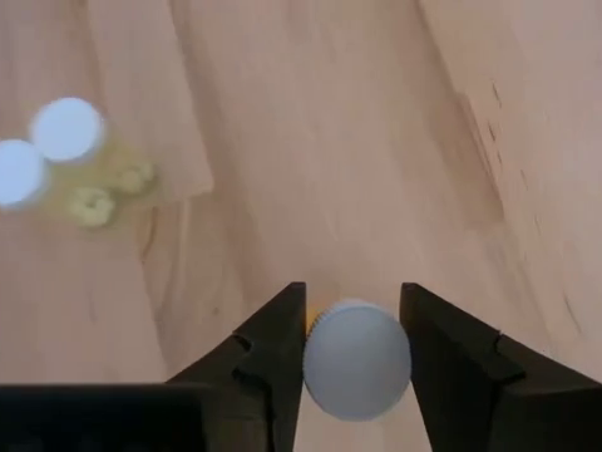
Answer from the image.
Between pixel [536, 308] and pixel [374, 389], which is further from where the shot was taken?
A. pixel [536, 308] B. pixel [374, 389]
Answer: A. pixel [536, 308]
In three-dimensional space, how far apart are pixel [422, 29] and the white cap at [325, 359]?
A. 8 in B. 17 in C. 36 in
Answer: A. 8 in
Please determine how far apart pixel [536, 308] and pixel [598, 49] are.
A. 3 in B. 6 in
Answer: B. 6 in
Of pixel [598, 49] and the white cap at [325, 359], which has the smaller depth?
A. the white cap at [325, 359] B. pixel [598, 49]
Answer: A. the white cap at [325, 359]
